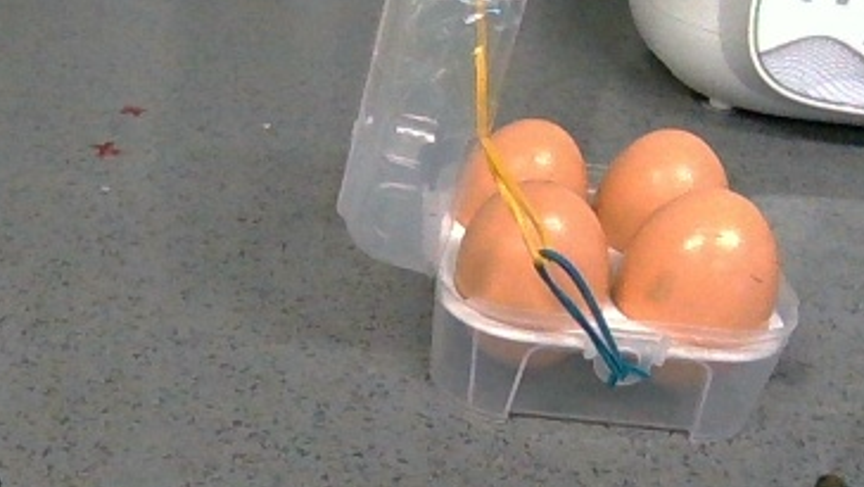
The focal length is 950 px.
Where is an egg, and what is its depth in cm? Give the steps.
Position in the image: (701, 267)
Endpoints: (674, 337), (737, 196)
Size in pixels = √((737 − 674)² + (337 − 196)²) = 154 px
Real size ≈ 4.3 cm
Distance from the camera = focal length × real size / size in pixels = 950 × 4.3 / 154 = 26.5 cm
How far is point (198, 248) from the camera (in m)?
0.347
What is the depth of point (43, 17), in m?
0.596
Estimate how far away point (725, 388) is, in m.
0.255
